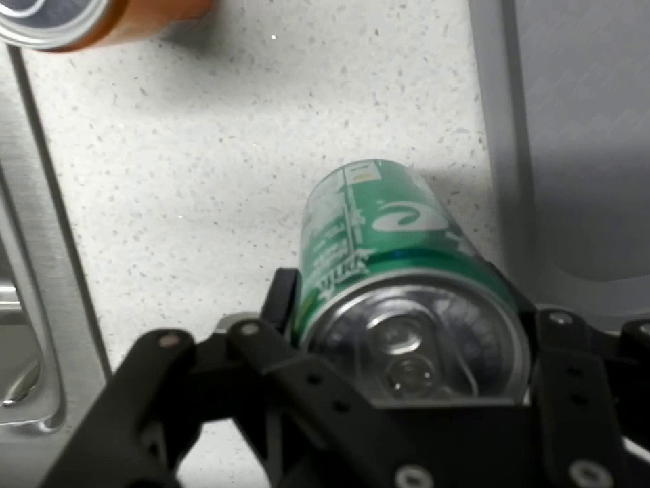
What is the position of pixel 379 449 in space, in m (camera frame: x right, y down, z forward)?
(0.008, 0.031, 0.076)

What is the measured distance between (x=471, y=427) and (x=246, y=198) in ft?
0.626

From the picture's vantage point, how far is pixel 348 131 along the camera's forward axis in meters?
0.242

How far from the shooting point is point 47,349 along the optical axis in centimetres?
31.5

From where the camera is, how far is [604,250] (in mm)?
259

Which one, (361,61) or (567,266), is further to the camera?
(567,266)

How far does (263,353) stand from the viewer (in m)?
0.109

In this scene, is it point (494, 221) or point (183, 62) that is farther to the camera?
point (494, 221)

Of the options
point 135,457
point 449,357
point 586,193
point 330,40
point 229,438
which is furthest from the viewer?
point 229,438

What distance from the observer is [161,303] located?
0.291 m

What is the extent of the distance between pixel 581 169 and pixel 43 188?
0.275 meters

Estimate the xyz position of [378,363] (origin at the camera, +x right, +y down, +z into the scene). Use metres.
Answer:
(0.013, 0.031, 0.129)

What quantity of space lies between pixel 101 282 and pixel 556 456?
0.271 meters

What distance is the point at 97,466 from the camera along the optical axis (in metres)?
0.077

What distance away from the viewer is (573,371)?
9.7 centimetres

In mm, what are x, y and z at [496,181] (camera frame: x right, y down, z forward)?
(78, -28, 231)

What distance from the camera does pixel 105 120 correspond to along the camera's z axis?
24.5cm

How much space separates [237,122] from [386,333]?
15.4 cm

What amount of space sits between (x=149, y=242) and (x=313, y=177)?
0.333ft

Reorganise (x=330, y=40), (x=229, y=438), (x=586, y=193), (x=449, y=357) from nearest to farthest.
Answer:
(x=449, y=357), (x=330, y=40), (x=586, y=193), (x=229, y=438)

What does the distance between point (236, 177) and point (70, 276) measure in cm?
12.2

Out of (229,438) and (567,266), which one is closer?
(567,266)

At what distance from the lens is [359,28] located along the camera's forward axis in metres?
0.222
